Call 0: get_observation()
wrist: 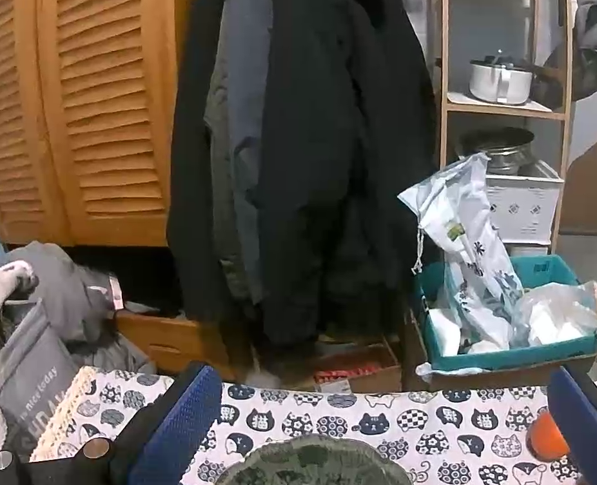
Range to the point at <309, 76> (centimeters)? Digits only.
57.7
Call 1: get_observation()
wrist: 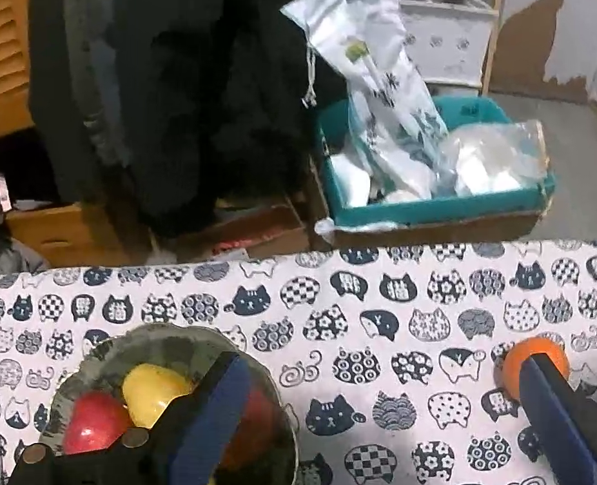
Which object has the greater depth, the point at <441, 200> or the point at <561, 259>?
point at <441, 200>
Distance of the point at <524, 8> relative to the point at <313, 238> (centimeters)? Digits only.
136.0
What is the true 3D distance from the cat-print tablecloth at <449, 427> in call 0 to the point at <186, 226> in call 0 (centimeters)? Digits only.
54.8
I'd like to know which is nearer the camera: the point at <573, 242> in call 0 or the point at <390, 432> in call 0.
point at <390, 432> in call 0
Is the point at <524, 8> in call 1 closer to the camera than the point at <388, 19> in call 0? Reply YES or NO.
NO
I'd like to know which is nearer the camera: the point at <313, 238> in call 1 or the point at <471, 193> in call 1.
point at <471, 193> in call 1
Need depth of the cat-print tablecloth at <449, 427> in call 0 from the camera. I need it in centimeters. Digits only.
43.2
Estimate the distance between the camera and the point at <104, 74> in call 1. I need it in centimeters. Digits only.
46.7
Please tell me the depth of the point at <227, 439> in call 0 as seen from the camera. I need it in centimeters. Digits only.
48.4
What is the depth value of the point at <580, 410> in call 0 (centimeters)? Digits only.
7.5
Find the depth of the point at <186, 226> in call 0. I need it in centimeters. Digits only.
71.2
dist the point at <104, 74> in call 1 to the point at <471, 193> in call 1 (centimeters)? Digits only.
54.9
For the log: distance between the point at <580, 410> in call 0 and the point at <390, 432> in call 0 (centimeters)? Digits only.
43.3
